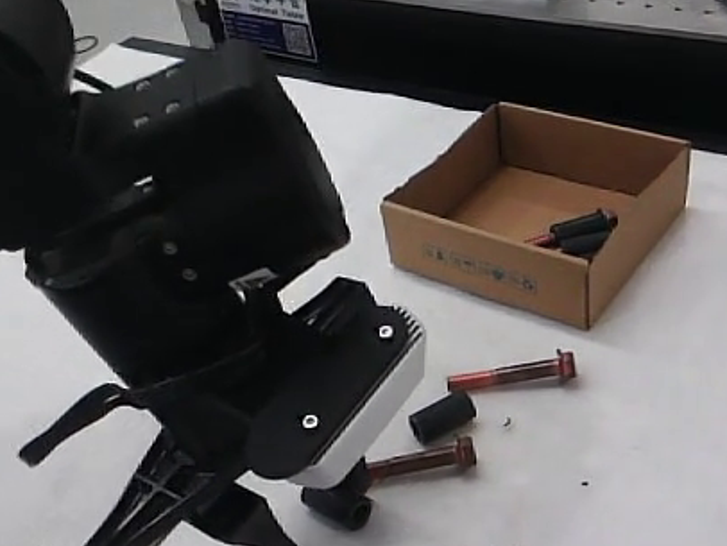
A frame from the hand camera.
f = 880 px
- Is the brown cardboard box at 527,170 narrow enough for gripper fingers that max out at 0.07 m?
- No.
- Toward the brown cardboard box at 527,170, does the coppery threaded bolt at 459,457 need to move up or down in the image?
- Up.
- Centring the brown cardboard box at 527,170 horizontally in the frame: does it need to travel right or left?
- Left.
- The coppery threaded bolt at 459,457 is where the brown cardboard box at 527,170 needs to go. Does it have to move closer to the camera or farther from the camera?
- Closer.
